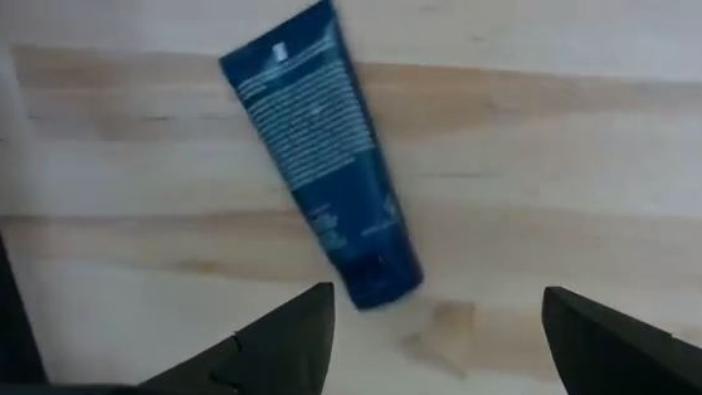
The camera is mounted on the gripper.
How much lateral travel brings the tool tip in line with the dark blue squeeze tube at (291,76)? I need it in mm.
48 mm left.
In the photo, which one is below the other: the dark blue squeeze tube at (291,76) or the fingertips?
The fingertips.
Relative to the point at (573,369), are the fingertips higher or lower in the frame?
Higher.
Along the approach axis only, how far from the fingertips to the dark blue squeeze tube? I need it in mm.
About 51 mm.
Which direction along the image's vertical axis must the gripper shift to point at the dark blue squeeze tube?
Up.
